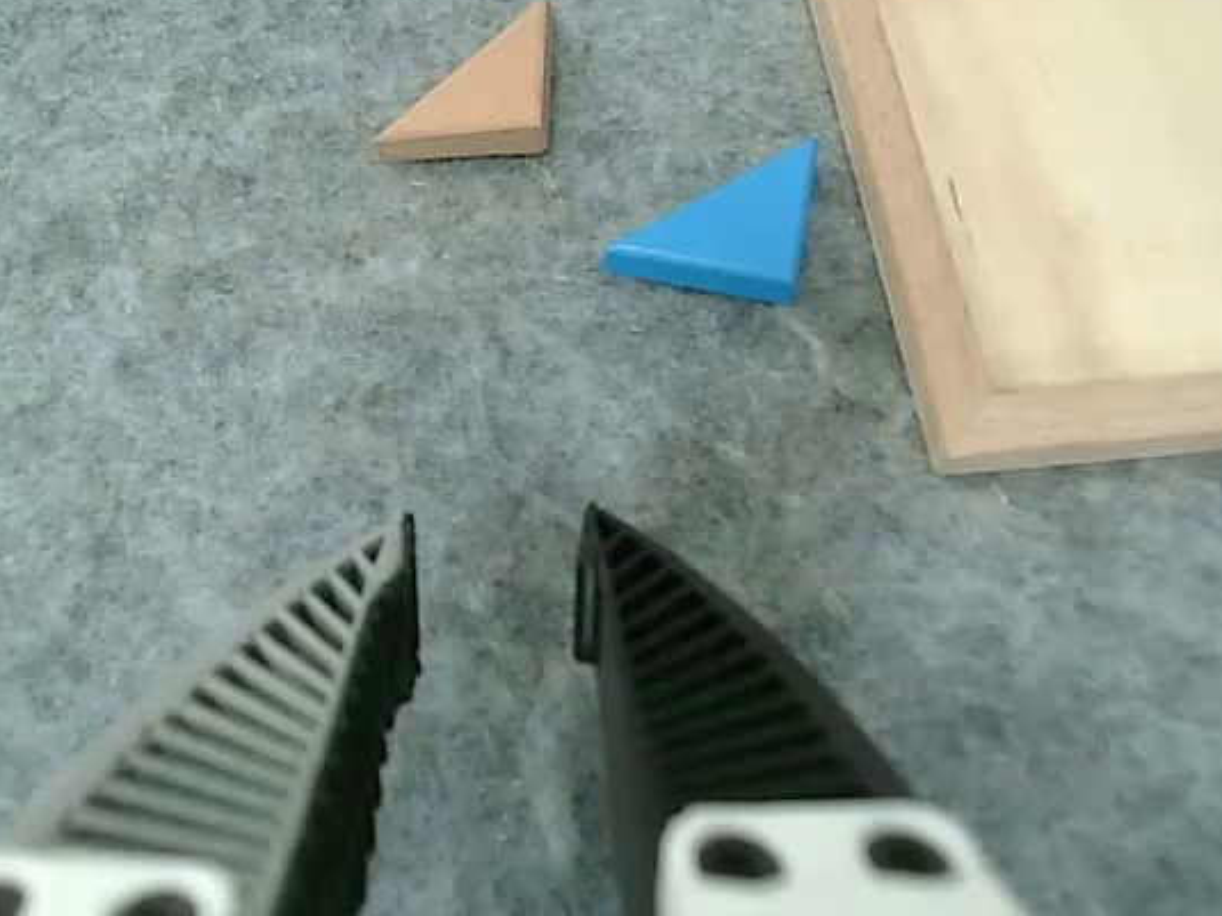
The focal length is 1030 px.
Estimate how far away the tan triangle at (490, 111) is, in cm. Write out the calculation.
Physical span ≈ 2.2 cm
Edges: (456, 71), (525, 153)
Span in the image = √((525 - 456)² + (153 - 71)²) = 107 px
Depth = focal length × physical span / span in the image = 1030 × 2.2 / 107 = 21.2 cm
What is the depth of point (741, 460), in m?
0.18
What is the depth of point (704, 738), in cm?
9.2
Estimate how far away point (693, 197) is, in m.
0.20
